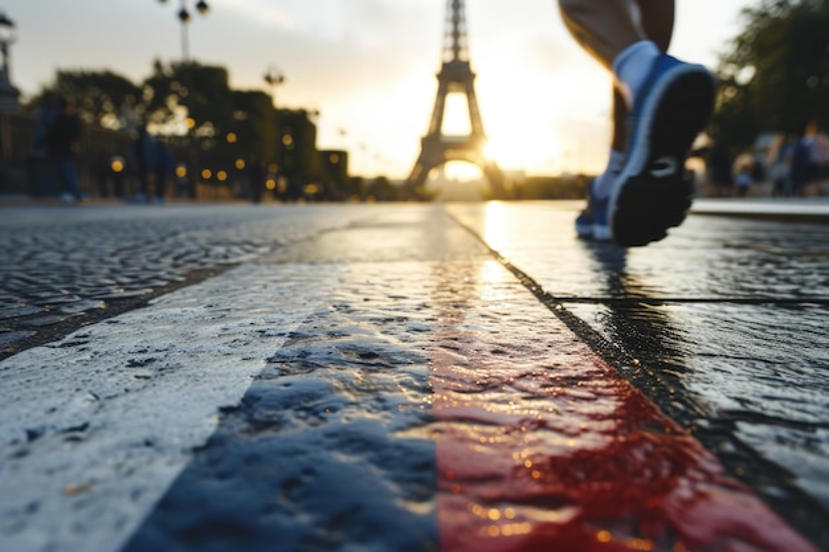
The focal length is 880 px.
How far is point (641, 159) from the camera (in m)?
1.292
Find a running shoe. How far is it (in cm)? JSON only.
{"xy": [660, 152], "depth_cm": 129.5}
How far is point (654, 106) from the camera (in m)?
1.282
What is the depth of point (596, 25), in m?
1.511
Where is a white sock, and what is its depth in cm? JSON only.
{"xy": [634, 68], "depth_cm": 136.7}
